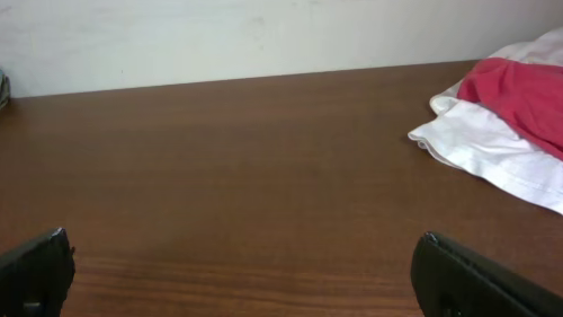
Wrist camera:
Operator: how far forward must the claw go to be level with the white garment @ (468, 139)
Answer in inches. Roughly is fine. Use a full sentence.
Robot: In the gripper's forward direction, the gap from the tips to the white garment @ (468, 139) measures 10in.
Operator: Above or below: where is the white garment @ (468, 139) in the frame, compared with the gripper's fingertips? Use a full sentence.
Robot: In the frame, the white garment @ (468, 139) is above the gripper's fingertips.
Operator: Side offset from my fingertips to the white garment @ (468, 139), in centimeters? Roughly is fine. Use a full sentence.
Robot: The TCP must translate sideways to align with the white garment @ (468, 139), by 24cm right.
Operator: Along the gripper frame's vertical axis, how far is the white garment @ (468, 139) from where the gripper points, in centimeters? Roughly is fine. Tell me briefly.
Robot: Move 11cm down.
